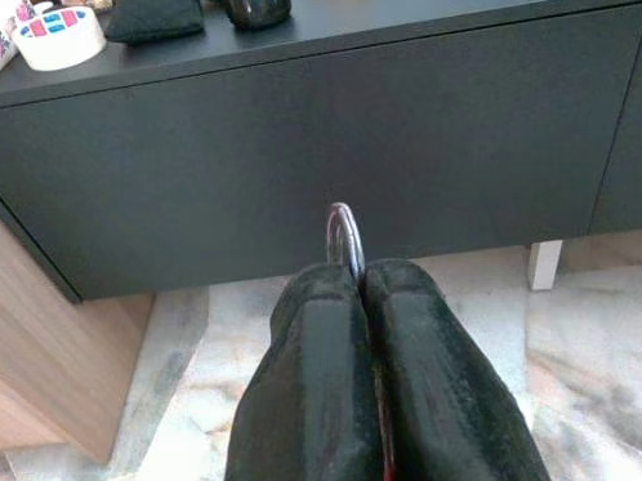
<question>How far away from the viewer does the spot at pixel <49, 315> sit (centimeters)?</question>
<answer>74.9</answer>
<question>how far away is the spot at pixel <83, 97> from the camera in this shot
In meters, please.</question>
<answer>0.562</answer>
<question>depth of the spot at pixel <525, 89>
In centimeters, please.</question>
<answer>54.9</answer>
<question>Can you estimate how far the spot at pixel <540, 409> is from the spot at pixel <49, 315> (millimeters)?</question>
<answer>738</answer>
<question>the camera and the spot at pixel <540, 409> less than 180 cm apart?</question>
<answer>Yes.</answer>
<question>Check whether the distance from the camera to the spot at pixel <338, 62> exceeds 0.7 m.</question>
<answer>No.</answer>
